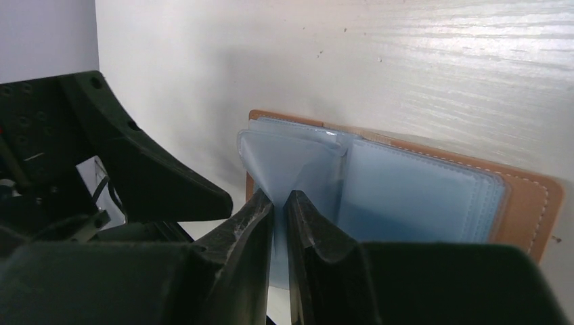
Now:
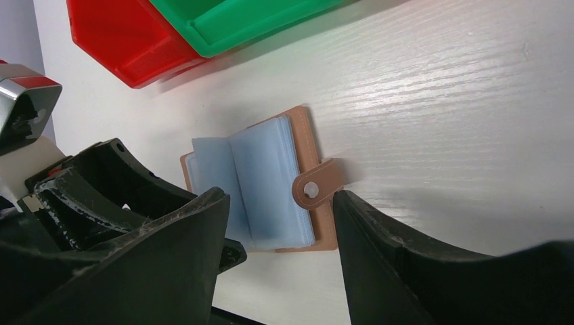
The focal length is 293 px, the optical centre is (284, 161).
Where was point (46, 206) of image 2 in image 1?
moved
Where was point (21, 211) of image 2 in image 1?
moved
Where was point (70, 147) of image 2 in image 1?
[111, 16]
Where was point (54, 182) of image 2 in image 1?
moved
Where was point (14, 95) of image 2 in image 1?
moved
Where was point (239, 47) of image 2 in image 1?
out of view
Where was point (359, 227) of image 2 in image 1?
on the gripper
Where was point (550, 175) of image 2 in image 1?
out of view
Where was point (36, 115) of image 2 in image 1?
moved
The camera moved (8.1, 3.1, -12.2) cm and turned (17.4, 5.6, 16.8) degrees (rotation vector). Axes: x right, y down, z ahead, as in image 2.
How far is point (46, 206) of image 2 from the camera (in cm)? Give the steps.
Same point in image 1: it moved, so can't triangulate
Estimated depth ~ 15.2 cm
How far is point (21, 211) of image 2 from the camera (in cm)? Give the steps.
Same point in image 1: it moved, so can't triangulate
Estimated depth ~ 16.0 cm
